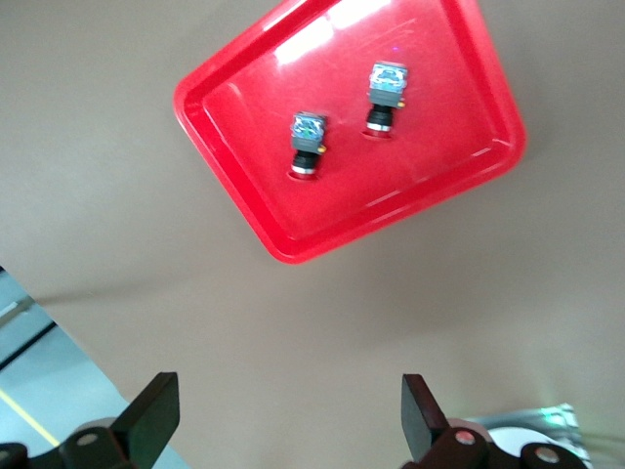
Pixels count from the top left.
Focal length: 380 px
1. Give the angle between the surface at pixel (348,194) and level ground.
~1 degree.
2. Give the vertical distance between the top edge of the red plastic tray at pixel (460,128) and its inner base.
~3 cm.
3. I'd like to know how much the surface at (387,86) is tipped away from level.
~3 degrees.
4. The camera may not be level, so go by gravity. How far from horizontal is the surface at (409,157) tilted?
~0 degrees.
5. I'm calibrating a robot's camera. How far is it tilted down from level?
~61 degrees.
